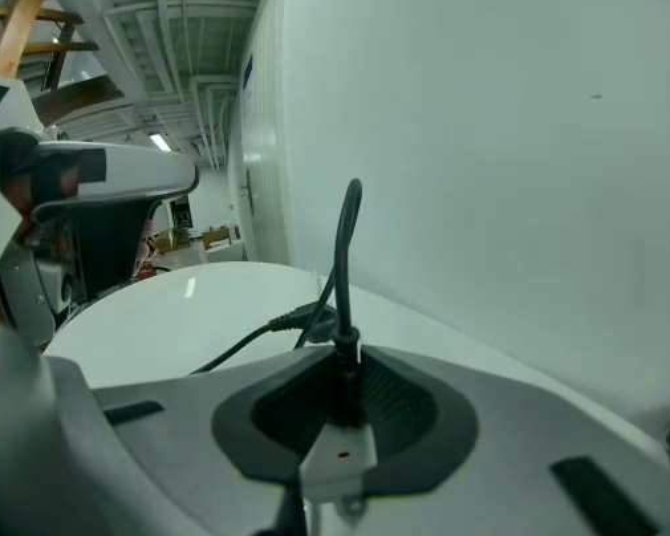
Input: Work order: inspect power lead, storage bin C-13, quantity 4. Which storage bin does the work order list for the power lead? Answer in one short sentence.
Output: The power lead is listed under storage bin C-13.
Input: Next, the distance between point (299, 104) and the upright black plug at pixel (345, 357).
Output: roughly 53.9 cm
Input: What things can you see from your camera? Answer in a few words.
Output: Cables, plugs, a table, a wall, a door, ceiling pipes
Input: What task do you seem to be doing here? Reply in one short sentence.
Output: I seem to be handling or plugging in cables at a table.
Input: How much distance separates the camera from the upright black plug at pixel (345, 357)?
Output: roughly 10.3 cm
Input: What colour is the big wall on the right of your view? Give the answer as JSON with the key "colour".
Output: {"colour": "white"}
